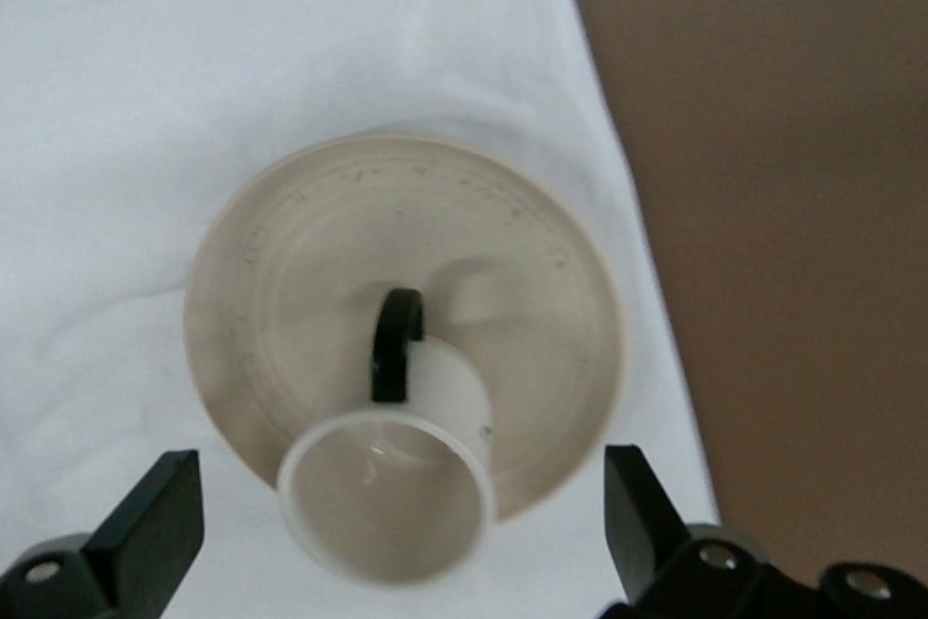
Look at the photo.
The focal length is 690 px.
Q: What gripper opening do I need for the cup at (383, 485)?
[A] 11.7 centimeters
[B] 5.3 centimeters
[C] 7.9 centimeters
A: [C]
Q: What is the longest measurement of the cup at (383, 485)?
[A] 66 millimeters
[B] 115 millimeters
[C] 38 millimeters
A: [B]
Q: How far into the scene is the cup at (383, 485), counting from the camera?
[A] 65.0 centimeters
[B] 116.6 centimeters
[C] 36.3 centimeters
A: [C]
